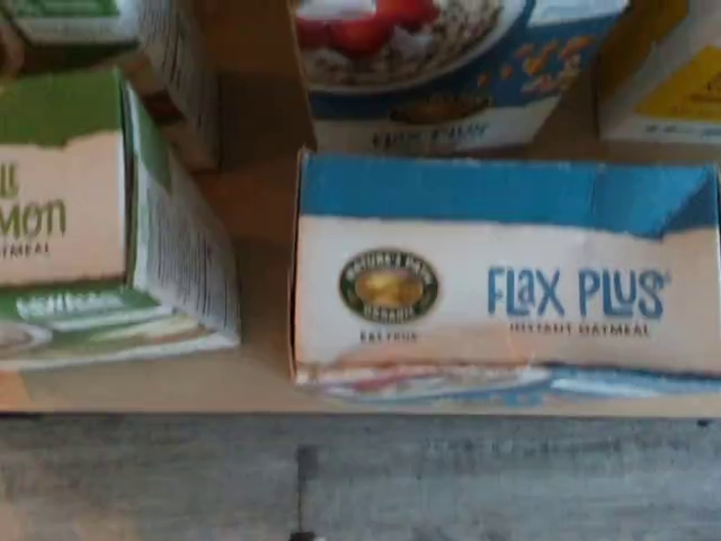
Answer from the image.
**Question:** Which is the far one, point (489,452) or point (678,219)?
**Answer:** point (489,452)

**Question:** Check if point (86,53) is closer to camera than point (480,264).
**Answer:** no

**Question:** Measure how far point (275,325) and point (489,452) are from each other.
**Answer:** 17.7 cm

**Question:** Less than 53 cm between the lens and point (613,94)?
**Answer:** yes

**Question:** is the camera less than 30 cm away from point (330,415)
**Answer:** no

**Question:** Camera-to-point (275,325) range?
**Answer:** 38.9 cm

